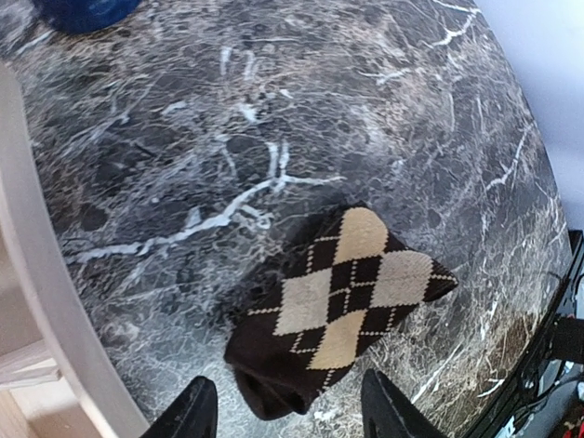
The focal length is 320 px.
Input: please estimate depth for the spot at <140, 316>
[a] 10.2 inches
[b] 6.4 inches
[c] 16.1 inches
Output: b
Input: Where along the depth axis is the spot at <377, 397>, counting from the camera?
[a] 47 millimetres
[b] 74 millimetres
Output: b
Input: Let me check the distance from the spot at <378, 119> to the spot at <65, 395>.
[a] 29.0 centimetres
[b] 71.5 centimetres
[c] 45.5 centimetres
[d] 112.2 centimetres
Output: a
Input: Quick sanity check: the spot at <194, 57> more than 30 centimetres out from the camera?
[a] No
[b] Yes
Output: a
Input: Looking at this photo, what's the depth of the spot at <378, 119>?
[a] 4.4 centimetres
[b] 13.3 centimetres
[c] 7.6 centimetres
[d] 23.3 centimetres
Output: d
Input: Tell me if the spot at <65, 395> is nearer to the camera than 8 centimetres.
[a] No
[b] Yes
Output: a
